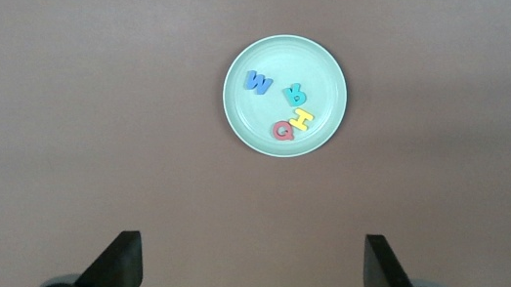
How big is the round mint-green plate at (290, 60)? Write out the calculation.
Actual size ≈ 19.9 cm
Edges: (223, 96), (346, 96)
Size in pixels = 346 - 223 = 123 px
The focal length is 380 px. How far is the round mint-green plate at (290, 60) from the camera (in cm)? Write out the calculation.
Distance from the camera = focal length · actual size / size in pixels = 380 · 19.9 / 123 = 61.5 cm
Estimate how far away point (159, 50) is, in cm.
62.7
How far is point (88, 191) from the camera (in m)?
0.672
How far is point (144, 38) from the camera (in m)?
0.624
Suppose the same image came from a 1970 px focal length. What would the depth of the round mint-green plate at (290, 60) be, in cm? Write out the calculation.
Distance from the camera = focal length · actual size / size in pixels = 1970 · 19.9 / 123 = 318.7 cm
